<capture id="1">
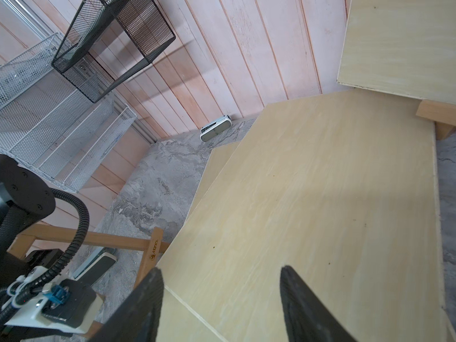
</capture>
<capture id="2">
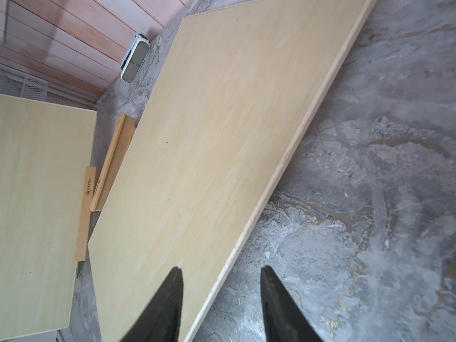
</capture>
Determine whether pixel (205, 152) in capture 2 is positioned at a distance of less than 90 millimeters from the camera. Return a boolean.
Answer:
False
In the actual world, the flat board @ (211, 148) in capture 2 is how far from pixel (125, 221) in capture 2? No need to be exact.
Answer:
As the crow flies, the flat board @ (211, 148) in capture 2 to pixel (125, 221) in capture 2 is 195 millimeters.
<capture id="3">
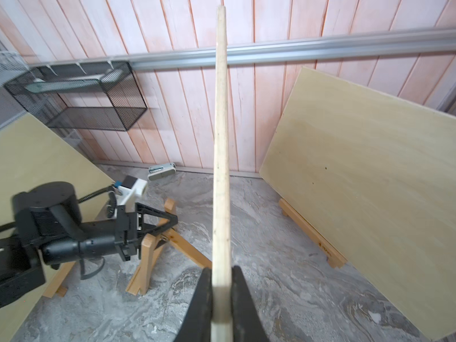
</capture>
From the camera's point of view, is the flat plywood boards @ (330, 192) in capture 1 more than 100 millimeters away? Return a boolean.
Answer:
True
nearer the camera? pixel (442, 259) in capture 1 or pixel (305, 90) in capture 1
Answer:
Between pixel (442, 259) in capture 1 and pixel (305, 90) in capture 1, the lens is nearest to pixel (442, 259) in capture 1.
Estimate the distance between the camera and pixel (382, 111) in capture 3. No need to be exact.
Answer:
The distance from the camera to pixel (382, 111) in capture 3 is 342 millimeters.
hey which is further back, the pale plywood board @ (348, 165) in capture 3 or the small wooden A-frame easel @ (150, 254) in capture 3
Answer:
Between the pale plywood board @ (348, 165) in capture 3 and the small wooden A-frame easel @ (150, 254) in capture 3, the one lying at greater depth is the pale plywood board.
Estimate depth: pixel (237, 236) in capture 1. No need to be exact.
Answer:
Pixel (237, 236) in capture 1 sits 272 millimeters from the camera.
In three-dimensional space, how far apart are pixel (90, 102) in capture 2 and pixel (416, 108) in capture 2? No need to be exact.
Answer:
Pixel (90, 102) in capture 2 and pixel (416, 108) in capture 2 sit about 874 millimeters from each other.
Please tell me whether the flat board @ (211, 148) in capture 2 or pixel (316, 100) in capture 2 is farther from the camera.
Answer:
Of the flat board @ (211, 148) in capture 2 and pixel (316, 100) in capture 2, the one with the larger depth is the flat board @ (211, 148) in capture 2.
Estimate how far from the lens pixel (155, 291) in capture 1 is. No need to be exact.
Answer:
The distance from the camera to pixel (155, 291) in capture 1 comes out to 85 millimeters.
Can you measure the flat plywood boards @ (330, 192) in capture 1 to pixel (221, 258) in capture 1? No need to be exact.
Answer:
The actual distance between the flat plywood boards @ (330, 192) in capture 1 and pixel (221, 258) in capture 1 is close to 168 millimeters.
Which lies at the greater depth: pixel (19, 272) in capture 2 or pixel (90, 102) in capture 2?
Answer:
Measured from the camera, the farther of pixel (19, 272) in capture 2 and pixel (90, 102) in capture 2 is pixel (90, 102) in capture 2.
